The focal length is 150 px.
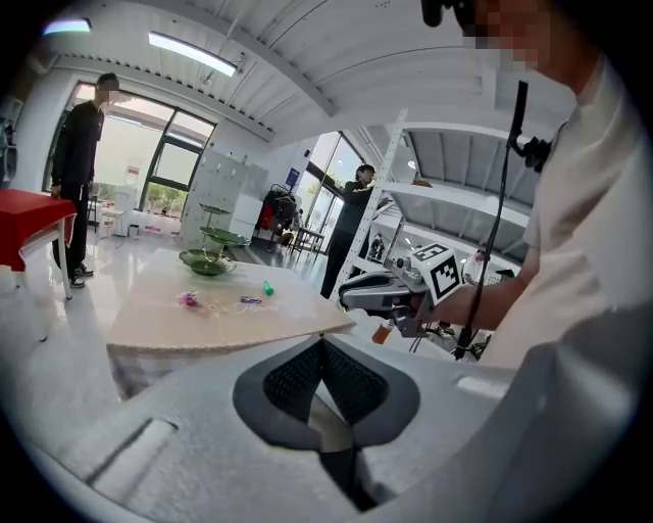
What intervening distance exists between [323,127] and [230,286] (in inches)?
104.62

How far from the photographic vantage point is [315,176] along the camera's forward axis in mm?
4483

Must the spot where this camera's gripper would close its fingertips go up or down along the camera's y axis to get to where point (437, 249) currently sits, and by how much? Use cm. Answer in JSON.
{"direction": "up", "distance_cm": 6.8}

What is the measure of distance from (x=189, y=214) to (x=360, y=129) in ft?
18.377

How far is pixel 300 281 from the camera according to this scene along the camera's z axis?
3.053 ft

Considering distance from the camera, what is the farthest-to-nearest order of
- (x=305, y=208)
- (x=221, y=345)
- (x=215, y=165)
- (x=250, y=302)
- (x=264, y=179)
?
(x=305, y=208) > (x=264, y=179) > (x=215, y=165) > (x=250, y=302) > (x=221, y=345)

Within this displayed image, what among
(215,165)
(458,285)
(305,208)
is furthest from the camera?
(305,208)

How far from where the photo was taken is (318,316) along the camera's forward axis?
2.007ft

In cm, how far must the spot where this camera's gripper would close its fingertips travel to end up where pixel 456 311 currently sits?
26.5

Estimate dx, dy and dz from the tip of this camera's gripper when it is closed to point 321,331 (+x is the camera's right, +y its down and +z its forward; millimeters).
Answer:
(-11, 206, 410)

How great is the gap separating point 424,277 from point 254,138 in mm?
4024

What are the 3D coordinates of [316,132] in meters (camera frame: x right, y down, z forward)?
(-0.096, -2.118, 2.154)

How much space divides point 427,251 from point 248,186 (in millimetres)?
3444

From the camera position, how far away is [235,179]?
8.266 ft

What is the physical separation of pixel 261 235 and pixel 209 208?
10.716ft

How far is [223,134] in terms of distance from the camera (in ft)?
7.452

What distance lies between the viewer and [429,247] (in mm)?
243

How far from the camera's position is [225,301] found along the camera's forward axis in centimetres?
45.6

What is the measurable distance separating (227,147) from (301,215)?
2.495 meters

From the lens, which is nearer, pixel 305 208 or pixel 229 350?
pixel 229 350

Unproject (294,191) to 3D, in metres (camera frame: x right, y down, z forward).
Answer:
(-0.761, -1.818, 3.928)

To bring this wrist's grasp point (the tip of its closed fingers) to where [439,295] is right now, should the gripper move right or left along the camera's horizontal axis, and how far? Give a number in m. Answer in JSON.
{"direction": "right", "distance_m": 0.166}

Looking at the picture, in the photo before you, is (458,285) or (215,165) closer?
(458,285)

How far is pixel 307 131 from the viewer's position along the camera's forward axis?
2.260 metres

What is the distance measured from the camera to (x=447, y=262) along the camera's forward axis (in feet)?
0.623

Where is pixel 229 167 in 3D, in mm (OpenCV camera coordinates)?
(-1724, -1698, 2346)

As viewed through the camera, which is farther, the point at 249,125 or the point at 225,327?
the point at 249,125
